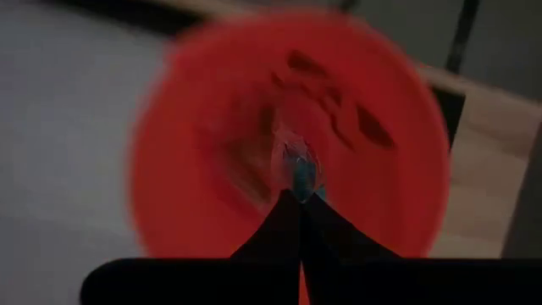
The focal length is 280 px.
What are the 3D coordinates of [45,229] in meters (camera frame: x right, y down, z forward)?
(-0.179, 0.059, 0.214)

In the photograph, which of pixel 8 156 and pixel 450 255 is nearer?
pixel 8 156

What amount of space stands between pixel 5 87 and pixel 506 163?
44.5 centimetres

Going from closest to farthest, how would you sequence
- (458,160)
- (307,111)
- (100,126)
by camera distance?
(307,111), (100,126), (458,160)

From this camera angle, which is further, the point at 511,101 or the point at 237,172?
the point at 511,101

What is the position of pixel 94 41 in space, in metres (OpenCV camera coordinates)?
(-0.135, -0.085, 0.206)

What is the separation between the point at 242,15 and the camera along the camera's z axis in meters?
0.215

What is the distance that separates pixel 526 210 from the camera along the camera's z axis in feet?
0.950

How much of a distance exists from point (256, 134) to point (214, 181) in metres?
0.045

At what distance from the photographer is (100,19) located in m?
0.205

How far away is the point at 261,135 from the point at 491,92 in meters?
0.236

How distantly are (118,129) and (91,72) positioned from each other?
4.7 centimetres

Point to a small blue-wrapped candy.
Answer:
(298, 173)

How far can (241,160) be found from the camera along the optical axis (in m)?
0.202

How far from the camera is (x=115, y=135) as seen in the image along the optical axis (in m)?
0.216

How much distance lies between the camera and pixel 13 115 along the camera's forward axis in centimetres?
20.3

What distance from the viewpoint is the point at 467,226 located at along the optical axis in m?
0.279

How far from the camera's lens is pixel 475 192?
10.89 inches
